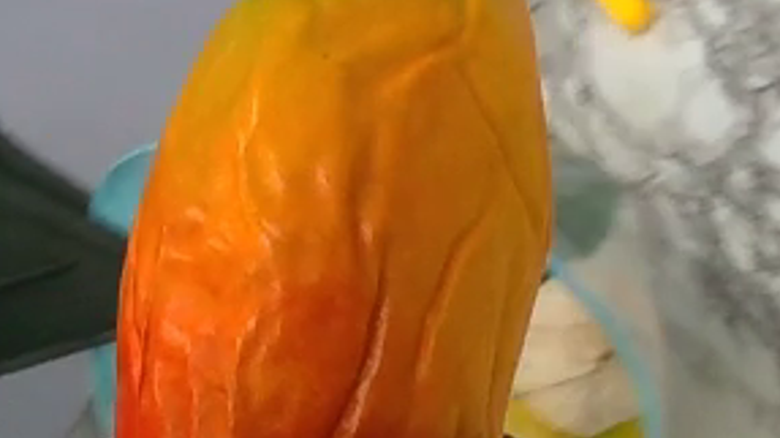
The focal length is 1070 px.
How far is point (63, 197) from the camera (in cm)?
28.7
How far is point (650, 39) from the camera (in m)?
0.504
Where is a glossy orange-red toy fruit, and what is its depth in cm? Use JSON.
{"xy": [330, 341], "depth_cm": 11.4}
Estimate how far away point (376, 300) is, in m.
0.115
